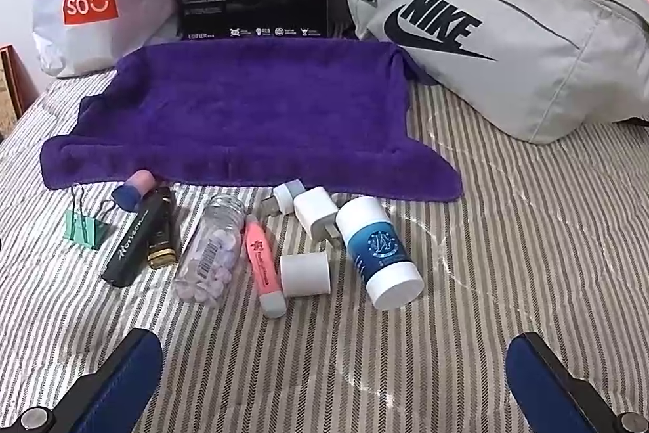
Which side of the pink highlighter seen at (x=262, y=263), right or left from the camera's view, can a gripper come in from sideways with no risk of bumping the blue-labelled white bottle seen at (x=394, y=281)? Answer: Left
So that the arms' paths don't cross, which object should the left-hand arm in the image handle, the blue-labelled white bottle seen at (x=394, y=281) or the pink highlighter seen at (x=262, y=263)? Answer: The pink highlighter
